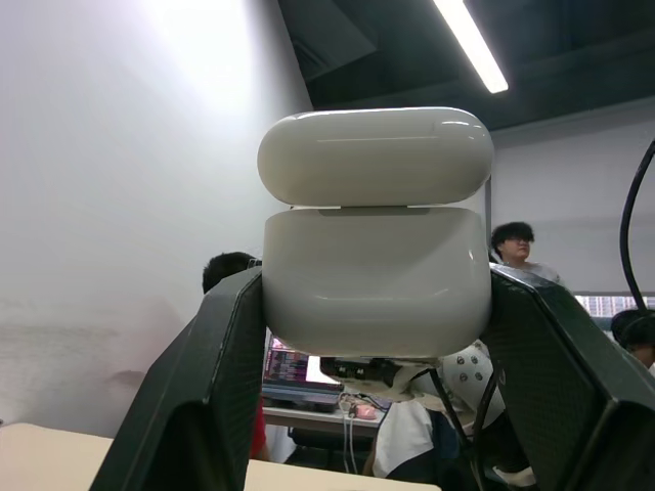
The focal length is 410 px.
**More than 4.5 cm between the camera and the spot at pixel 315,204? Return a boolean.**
true

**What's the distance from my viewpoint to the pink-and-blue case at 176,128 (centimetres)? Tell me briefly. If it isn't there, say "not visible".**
not visible

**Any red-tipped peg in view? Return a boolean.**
false

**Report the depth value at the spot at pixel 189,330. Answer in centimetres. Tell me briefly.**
Somewhere near 7.0 cm.

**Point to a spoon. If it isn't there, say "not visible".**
not visible

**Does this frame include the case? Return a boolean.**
true

